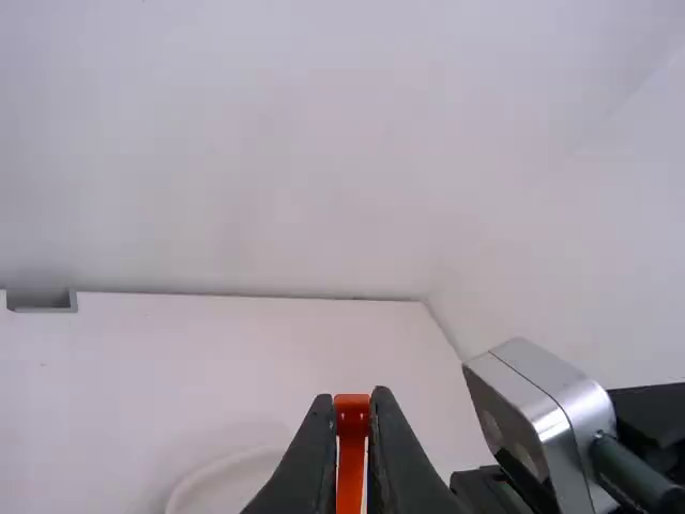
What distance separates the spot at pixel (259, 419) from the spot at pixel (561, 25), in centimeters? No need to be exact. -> ~71 cm
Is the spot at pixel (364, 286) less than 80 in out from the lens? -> yes
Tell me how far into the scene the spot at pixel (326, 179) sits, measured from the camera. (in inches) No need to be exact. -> ~24 in
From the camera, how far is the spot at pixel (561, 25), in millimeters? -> ~612 mm
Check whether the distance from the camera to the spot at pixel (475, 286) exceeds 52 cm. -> yes
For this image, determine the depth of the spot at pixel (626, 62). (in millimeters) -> ~765 mm
